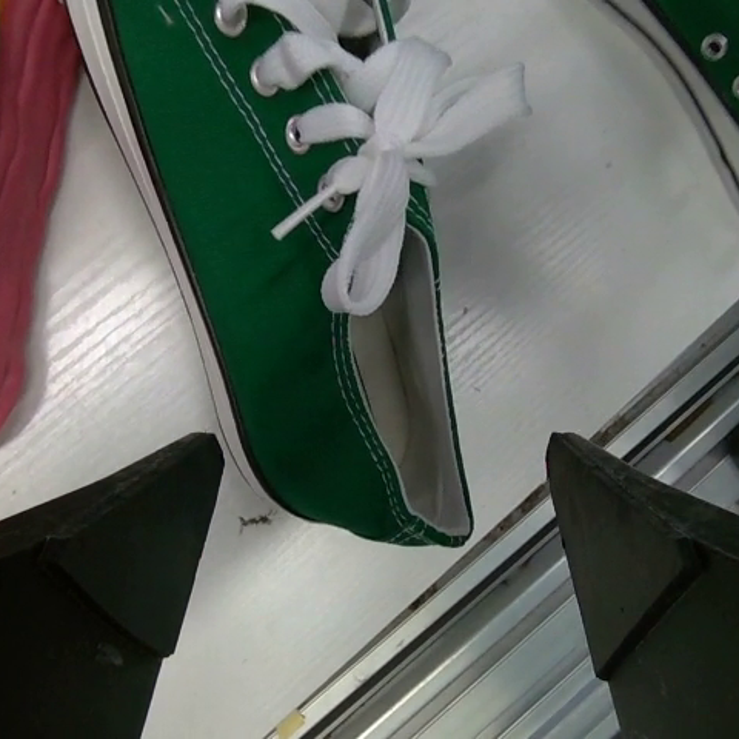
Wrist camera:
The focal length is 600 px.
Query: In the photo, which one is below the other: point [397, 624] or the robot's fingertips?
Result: Point [397, 624].
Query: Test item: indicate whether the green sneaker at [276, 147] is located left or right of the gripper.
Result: Left.
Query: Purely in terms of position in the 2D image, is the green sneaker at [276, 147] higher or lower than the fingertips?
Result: Higher.
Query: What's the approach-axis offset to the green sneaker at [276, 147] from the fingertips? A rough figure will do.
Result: Roughly 7cm.
